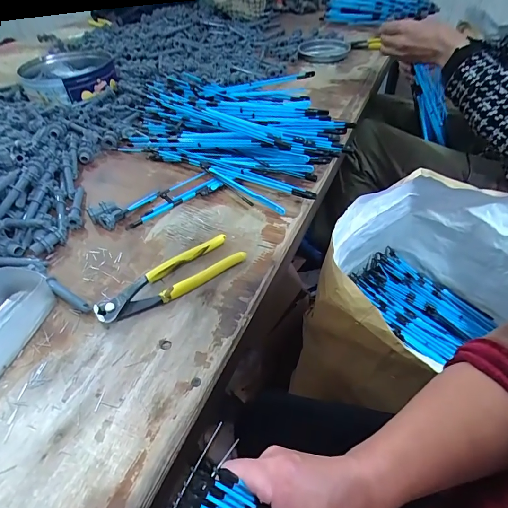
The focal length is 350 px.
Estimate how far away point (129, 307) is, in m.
0.378
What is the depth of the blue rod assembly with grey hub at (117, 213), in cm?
48.1
